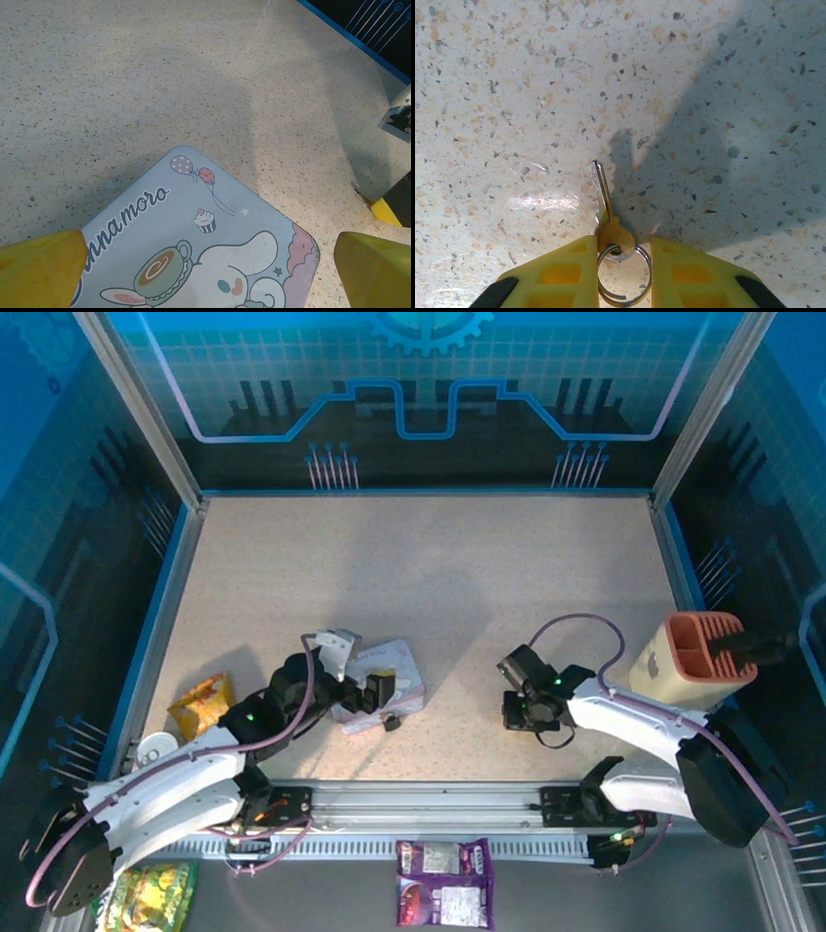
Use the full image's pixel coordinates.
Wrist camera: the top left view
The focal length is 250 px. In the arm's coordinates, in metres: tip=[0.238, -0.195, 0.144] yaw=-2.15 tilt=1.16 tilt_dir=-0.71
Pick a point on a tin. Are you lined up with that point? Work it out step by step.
Tin: at (212, 237)
Where the gripper would land if lowered vertically: (179, 278)
Offset right in the picture ~ 0.019 m
Offset up in the picture ~ 0.024 m
Picture right, in the arm's axes = (cos(yaw), sin(yaw)) = (cos(-2.15), sin(-2.15)) = (-0.547, -0.837)
Picture up, in the arm's axes = (-sin(yaw), cos(yaw)) = (0.837, -0.547)
Move = offset right * picture right + offset up * picture up = 0.019 * (-0.547, -0.837) + 0.024 * (0.837, -0.547) = (0.010, -0.029) m
New position = tip + move = (0.238, -0.195) + (0.010, -0.029) = (0.248, -0.224) m
Length of the move = sqrt(0.010**2 + (-0.029)**2) = 0.031 m
Lined up (within 0.02 m)? 0.031 >= 0.02, so no
